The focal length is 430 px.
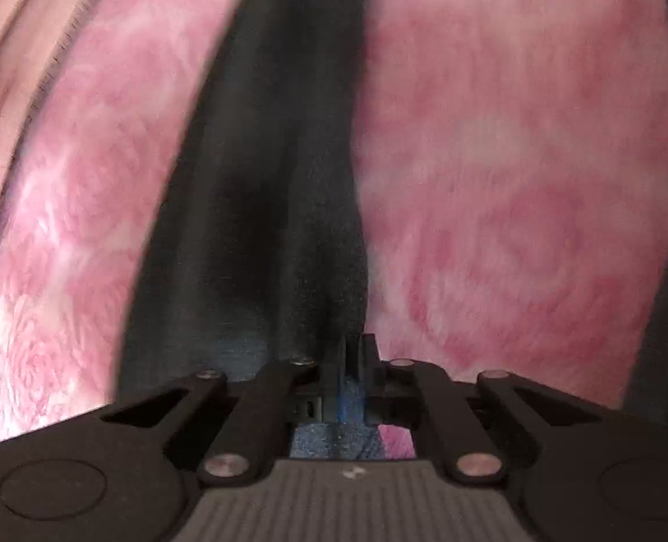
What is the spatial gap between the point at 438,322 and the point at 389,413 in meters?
0.07

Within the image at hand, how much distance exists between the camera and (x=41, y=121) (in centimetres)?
44.1

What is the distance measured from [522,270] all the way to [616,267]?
0.04 metres

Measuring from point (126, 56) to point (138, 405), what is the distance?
1.319 ft

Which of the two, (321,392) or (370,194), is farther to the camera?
(370,194)

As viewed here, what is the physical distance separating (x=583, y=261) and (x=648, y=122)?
71 millimetres

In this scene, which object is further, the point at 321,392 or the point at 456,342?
the point at 456,342

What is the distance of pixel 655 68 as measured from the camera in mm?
139

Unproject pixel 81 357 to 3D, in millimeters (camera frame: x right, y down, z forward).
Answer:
(-202, 71, 295)

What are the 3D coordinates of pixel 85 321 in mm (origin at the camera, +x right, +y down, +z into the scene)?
(-197, 41, 298)

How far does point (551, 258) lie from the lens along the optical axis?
0.502 feet

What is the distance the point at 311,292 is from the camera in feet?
0.60

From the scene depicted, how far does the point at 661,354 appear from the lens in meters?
0.12

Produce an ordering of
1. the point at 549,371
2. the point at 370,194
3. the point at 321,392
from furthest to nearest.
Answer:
the point at 370,194 → the point at 549,371 → the point at 321,392

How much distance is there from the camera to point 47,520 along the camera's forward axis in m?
0.04

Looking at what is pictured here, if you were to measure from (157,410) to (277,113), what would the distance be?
171 mm

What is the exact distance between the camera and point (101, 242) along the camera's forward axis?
30.3 cm

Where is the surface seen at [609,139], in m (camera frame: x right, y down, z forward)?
(0.116, -0.055, 0.148)

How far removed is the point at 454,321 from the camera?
16.7cm

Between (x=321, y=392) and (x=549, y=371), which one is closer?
(x=321, y=392)

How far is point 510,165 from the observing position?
0.548 ft

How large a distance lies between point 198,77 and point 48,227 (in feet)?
0.73

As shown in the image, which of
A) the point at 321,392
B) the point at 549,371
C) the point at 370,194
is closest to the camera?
the point at 321,392
